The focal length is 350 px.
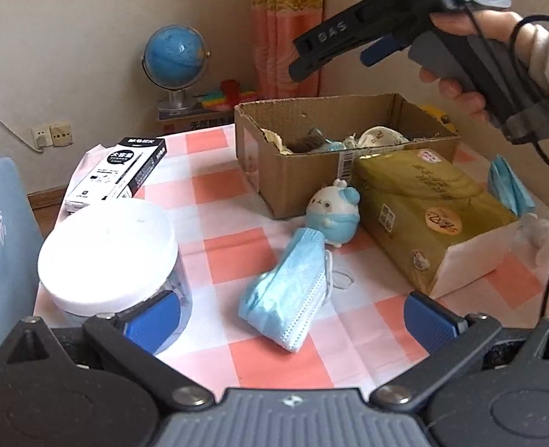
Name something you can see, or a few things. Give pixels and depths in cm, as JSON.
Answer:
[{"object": "white-lidded jar", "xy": [109, 255], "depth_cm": 19.5}, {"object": "cardboard box", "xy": [296, 174], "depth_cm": 29.8}, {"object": "small plush toy", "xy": [336, 214], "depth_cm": 27.5}, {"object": "checked tablecloth", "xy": [222, 188], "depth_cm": 37.6}, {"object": "yellow tissue pack", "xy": [431, 207], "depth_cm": 24.4}]

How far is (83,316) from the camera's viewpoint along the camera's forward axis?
0.571 feet

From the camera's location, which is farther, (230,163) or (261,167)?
(230,163)

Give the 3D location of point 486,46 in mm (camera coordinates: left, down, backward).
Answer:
(-130, -109, -163)

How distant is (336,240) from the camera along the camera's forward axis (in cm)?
28.4

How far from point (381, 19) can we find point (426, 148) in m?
0.18

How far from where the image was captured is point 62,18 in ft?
2.83

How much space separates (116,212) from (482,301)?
0.29 meters

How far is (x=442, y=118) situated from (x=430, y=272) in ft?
1.14

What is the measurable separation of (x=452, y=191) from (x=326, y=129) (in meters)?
0.21

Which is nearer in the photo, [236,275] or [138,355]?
[138,355]

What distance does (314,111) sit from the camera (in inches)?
16.26

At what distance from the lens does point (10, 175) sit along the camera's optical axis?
2.054 feet

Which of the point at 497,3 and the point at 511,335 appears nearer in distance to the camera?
the point at 511,335

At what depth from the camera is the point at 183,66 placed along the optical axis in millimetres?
961

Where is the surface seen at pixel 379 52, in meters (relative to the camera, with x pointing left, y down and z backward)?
(-0.085, -0.140, -0.248)

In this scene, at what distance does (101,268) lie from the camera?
18.7 cm

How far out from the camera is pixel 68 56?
0.95 metres
